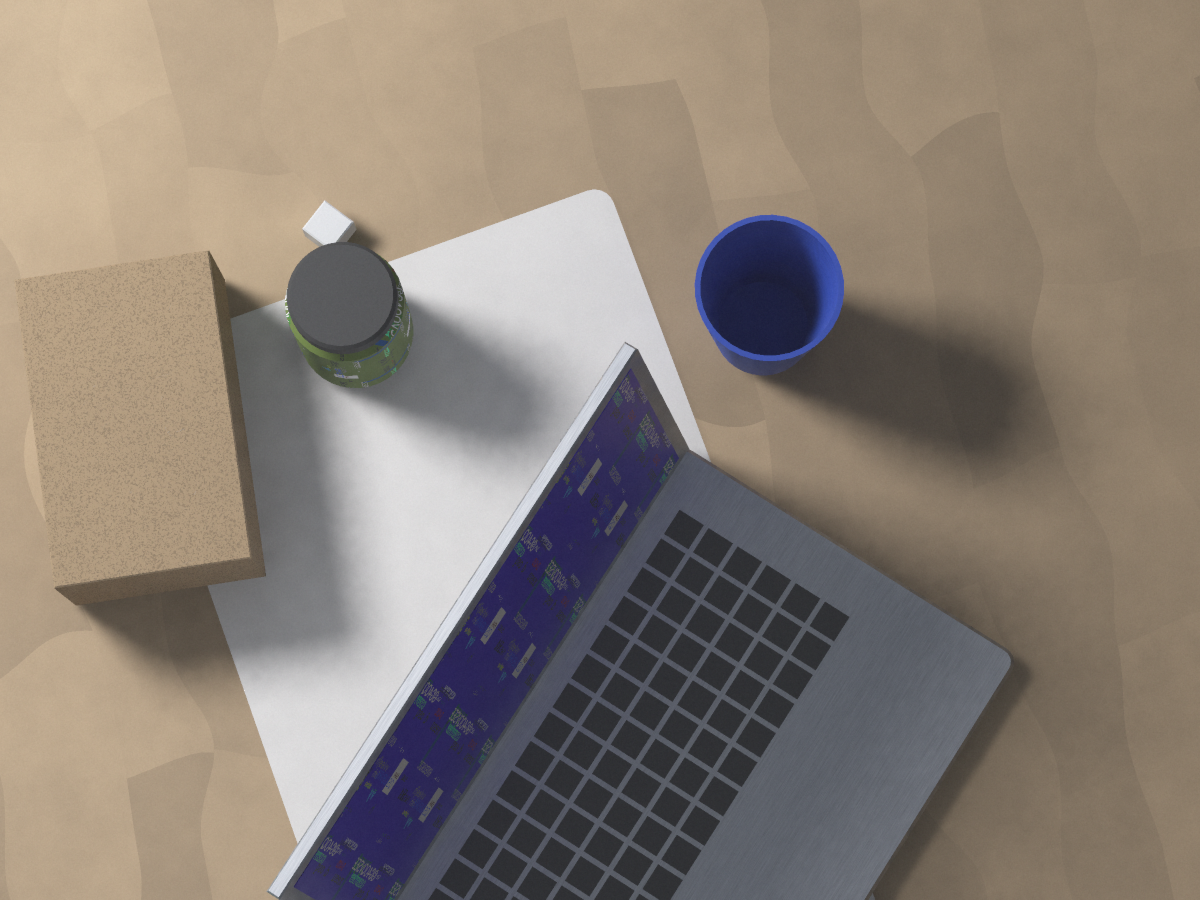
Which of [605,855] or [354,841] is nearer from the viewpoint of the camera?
[354,841]

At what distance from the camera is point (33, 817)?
2010 millimetres

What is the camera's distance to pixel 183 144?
2.071 metres

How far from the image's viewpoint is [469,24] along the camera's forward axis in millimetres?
2081

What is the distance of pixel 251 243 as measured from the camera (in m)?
2.061

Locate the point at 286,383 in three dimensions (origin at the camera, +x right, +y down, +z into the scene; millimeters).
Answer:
(-176, -37, 2047)

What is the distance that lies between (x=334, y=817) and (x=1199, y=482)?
0.544 m

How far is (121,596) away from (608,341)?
0.306 metres

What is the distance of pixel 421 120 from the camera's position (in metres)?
2.072

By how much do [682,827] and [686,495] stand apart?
18.3 centimetres

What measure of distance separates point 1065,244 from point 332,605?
459mm

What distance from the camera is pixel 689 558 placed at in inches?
79.34

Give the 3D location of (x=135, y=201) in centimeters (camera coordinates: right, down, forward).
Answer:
(-26.3, -14.1, 206.6)

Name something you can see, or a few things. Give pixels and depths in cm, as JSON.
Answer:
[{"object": "jar", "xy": [349, 315], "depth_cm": 194.5}, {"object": "laptop", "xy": [654, 698], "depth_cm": 200.3}]

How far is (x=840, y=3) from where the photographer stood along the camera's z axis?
81.89 inches

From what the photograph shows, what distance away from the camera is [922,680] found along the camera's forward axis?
2.004 m
